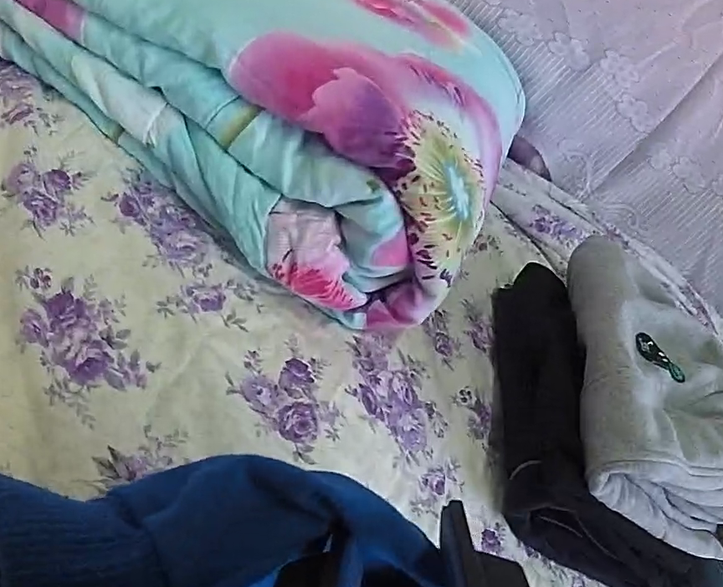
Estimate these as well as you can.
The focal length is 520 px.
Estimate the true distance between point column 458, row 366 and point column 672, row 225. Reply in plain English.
It comes to 43.5 cm.
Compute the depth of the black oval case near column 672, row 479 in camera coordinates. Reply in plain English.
I can't tell, because I don't see any black oval case.
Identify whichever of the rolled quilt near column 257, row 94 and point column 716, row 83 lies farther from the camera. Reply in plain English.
Looks like point column 716, row 83.
